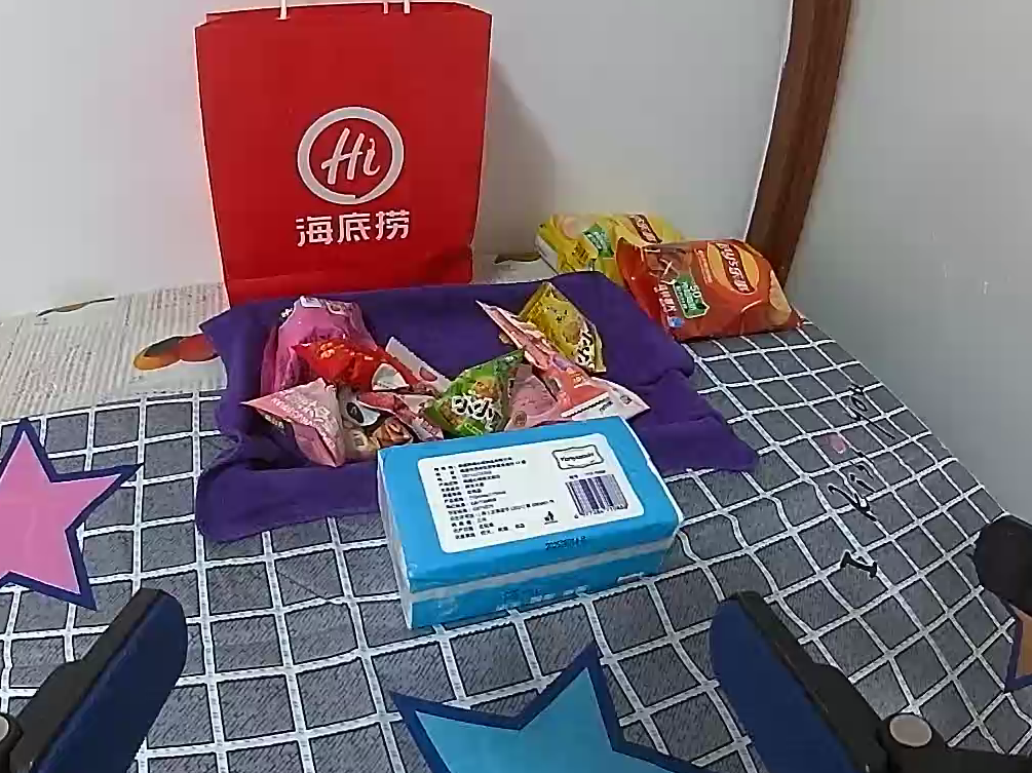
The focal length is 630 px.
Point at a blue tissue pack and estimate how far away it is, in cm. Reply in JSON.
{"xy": [519, 519], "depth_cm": 32.1}
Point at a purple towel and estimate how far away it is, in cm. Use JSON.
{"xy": [262, 482], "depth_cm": 36.2}
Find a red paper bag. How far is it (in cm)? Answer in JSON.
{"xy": [342, 116], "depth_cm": 43.8}
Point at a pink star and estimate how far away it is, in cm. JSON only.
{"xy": [10, 529], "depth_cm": 35.0}
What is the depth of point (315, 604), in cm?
33.8
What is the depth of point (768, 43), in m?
0.61
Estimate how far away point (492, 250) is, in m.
0.70
